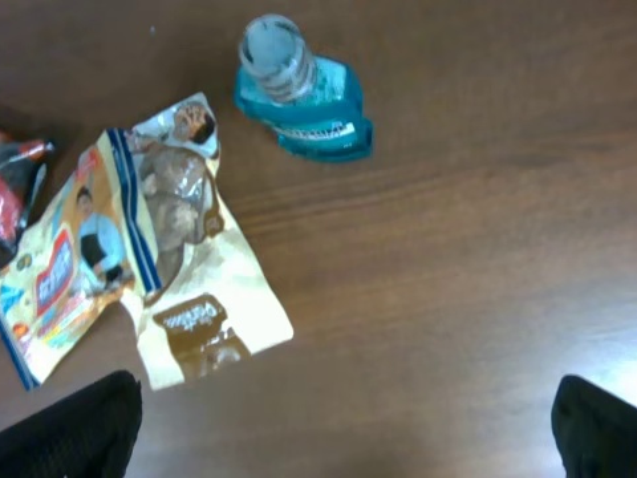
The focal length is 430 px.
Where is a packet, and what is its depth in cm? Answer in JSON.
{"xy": [211, 319], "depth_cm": 34.9}
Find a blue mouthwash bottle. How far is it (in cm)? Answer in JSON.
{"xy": [297, 90], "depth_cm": 22.9}
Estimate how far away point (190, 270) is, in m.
0.35
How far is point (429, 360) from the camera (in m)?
0.36
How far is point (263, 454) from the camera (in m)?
0.38
